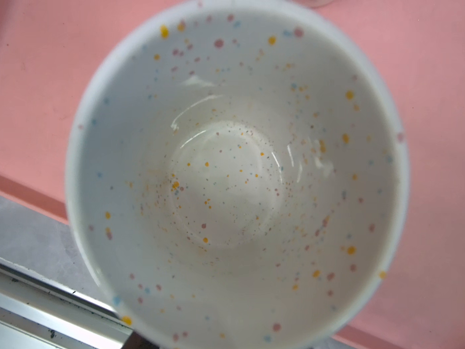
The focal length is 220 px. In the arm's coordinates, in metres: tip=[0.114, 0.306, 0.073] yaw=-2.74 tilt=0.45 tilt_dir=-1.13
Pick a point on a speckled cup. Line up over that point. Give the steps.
Speckled cup: pixel (237, 178)
Spot straight below the gripper: (217, 321)
Gap right in the picture ≈ 0.011 m
Gap up in the picture ≈ 0.058 m
Picture right, in the arm's axes = (cos(yaw), sin(yaw)) = (cos(-2.74), sin(-2.74)) = (-0.920, -0.391)
Picture up, in the arm's axes = (-sin(yaw), cos(yaw)) = (0.391, -0.920)
Move = gap right × picture right + gap up × picture up = 0.011 × (-0.920, -0.391) + 0.058 × (0.391, -0.920) = (0.013, -0.058) m
New position = tip + move = (0.114, 0.306) + (0.013, -0.058) = (0.127, 0.248) m
Distance to move = √(0.013² + (-0.058)²) = 0.059 m
Already lined up (within 0.02 m)? 0.059 ≥ 0.02, so no
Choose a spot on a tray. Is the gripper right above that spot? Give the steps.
Tray: pixel (459, 56)
Spot straight below the gripper: (217, 321)
Gap right in the picture ≈ 0.162 m
Gap up in the picture ≈ 0.136 m
Picture right, in the arm's axes = (cos(yaw), sin(yaw)) = (cos(-2.74), sin(-2.74)) = (-0.920, -0.391)
Picture up, in the arm's axes = (-sin(yaw), cos(yaw)) = (0.391, -0.920)
Move = gap right × picture right + gap up × picture up = 0.162 × (-0.920, -0.391) + 0.136 × (0.391, -0.920) = (-0.096, -0.188) m
New position = tip + move = (0.114, 0.306) + (-0.096, -0.188) = (0.018, 0.118) m
Distance to move = √((-0.096)² + (-0.188)²) = 0.211 m
Lined up (within 0.02 m)? 0.211 ≥ 0.02, so no
